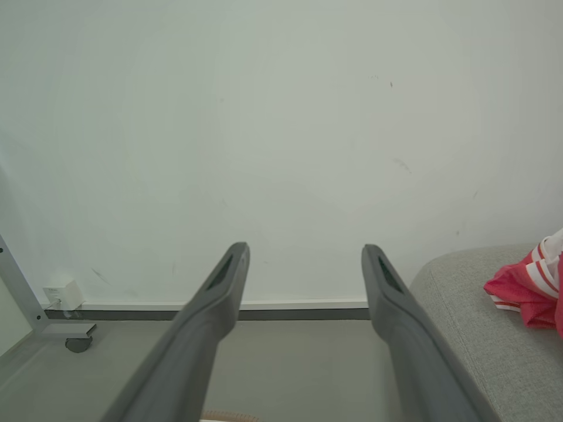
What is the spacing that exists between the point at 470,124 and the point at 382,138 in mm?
178

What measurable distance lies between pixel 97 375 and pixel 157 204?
484 millimetres

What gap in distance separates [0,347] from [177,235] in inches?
21.60

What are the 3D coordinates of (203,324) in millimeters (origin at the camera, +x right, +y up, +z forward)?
(-21, -31, 77)

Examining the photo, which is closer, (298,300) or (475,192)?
(475,192)

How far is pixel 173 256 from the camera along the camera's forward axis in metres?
0.831

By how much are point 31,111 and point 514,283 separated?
1047 mm

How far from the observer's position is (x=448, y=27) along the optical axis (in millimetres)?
511

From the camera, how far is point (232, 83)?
0.635 meters

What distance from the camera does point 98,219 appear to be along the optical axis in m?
0.838

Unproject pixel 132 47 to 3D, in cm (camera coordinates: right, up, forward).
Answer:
(-31.5, 34.8, 65.5)

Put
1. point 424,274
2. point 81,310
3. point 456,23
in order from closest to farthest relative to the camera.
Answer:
point 424,274
point 456,23
point 81,310

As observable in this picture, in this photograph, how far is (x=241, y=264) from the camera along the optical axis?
0.100 meters

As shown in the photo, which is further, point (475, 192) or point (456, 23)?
point (475, 192)

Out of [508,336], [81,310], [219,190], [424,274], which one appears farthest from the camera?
[81,310]

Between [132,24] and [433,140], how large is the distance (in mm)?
672

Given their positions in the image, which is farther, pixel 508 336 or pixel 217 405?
pixel 217 405

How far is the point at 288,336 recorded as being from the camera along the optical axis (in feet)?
2.541

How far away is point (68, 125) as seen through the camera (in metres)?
0.756

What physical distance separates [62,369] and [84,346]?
0.074 metres

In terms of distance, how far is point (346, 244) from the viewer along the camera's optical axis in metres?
0.709

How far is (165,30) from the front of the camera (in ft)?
2.059

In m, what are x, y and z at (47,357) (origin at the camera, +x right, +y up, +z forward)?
(-0.693, -0.434, 0.847)
